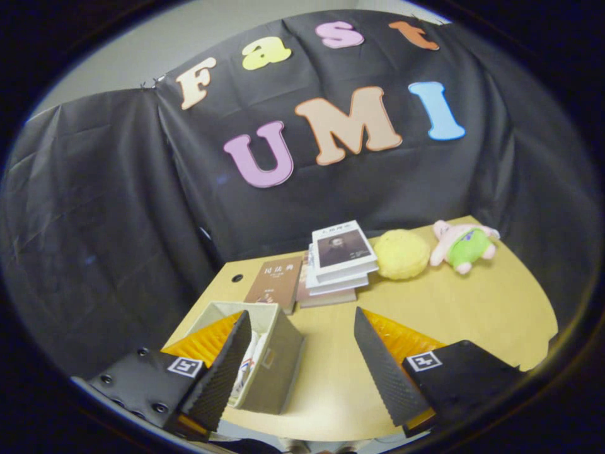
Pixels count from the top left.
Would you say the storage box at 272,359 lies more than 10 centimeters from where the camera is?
yes
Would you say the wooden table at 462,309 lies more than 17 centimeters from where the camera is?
yes
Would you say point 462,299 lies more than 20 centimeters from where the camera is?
yes
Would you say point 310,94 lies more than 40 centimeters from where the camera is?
yes
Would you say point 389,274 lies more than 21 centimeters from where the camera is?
yes
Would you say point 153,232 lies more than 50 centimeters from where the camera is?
yes
